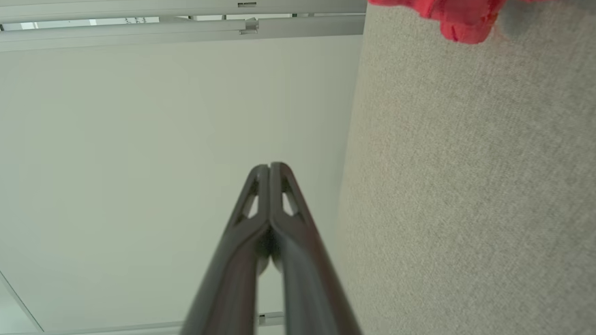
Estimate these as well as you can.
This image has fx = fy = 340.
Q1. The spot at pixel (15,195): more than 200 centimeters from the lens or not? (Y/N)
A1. N

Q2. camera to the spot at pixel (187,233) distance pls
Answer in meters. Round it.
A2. 0.90 meters

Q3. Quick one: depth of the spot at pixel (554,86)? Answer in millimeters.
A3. 155 millimeters

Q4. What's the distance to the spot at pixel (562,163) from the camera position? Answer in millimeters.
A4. 156 millimeters

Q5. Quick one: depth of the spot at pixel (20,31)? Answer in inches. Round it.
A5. 22 inches

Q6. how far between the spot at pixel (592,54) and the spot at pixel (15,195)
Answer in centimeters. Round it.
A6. 101 centimeters

